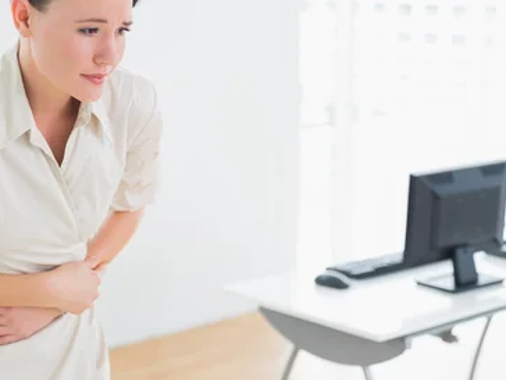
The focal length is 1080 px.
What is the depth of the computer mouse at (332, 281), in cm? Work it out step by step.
Opposite edges: (314, 278), (349, 286)
Real span ≈ 10.7 cm
Apparent span = √((349 - 314)² + (286 - 278)²) = 36 px
Distance from the camera = focal length · real span / apparent span = 1080 · 10.7 / 36 = 321.0 cm
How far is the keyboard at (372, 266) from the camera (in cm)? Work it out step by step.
Opposite edges: (326, 270), (402, 256)
Real span ≈ 23.7 cm
Apparent span = √((402 - 326)² + (270 - 256)²) = 77 px
Distance from the camera = focal length · real span / apparent span = 1080 · 23.7 / 77 = 332.4 cm
